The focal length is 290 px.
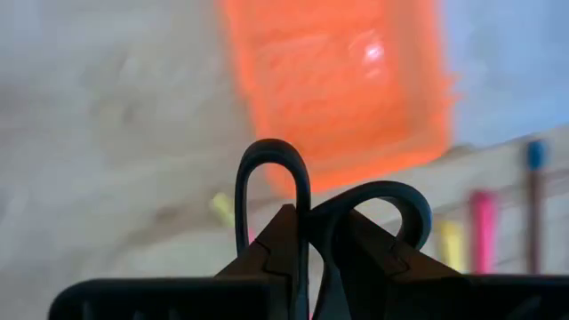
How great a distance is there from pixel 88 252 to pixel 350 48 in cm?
24.3

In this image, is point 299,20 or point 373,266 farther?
point 299,20

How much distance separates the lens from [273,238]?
0.248 ft

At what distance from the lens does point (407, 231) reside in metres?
0.10

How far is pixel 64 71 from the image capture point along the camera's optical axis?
0.18 meters

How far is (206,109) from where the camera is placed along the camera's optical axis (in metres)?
0.21

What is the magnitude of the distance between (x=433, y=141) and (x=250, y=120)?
0.16m

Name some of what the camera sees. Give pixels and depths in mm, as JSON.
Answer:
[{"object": "black-handled scissors", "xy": [324, 209], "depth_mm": 94}]

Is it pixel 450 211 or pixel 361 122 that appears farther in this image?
pixel 450 211

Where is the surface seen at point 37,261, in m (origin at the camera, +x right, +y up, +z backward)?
(-0.171, -0.068, -0.195)

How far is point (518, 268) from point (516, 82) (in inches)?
7.21

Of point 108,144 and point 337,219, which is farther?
point 108,144

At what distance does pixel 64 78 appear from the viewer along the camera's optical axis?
0.609ft

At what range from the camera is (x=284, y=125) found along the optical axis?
219mm

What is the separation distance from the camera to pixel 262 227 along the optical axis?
226 mm

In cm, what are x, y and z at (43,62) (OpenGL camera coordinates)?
(-15.6, 6.4, -18.2)

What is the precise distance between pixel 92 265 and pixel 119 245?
0.074 feet

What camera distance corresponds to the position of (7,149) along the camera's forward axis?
0.603 feet
